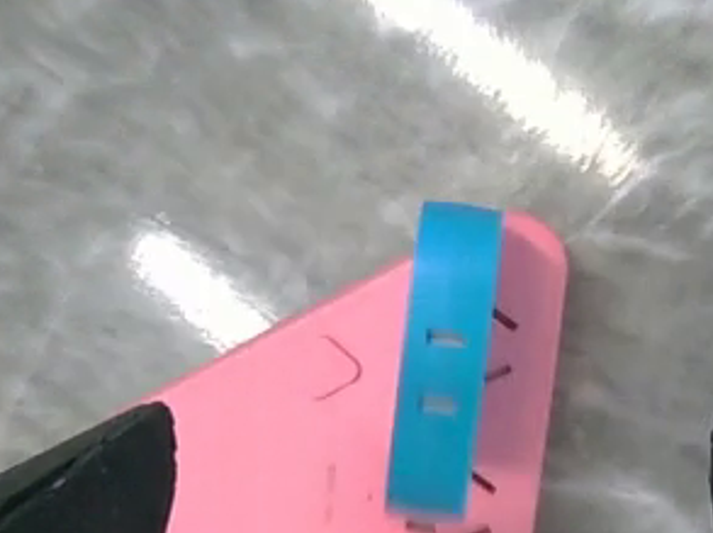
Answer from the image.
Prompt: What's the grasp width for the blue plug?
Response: 0.6 inches.

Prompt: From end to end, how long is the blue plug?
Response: 2.4 inches.

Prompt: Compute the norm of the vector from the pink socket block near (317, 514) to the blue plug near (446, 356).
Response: 3.2 inches.

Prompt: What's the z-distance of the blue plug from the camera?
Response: 7.2 inches.

